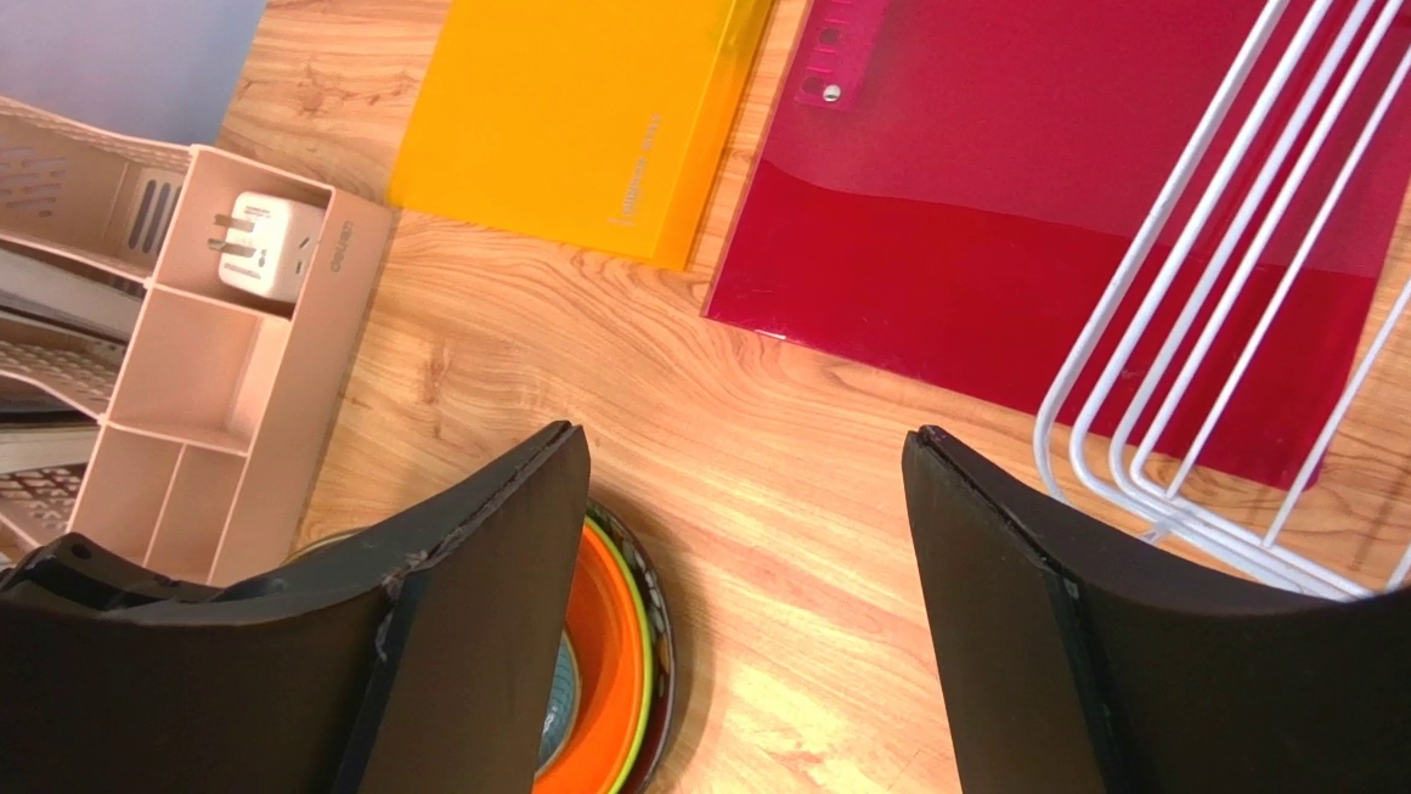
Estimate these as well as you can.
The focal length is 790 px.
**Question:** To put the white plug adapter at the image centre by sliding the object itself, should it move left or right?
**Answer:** right

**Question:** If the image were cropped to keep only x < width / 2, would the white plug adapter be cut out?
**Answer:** no

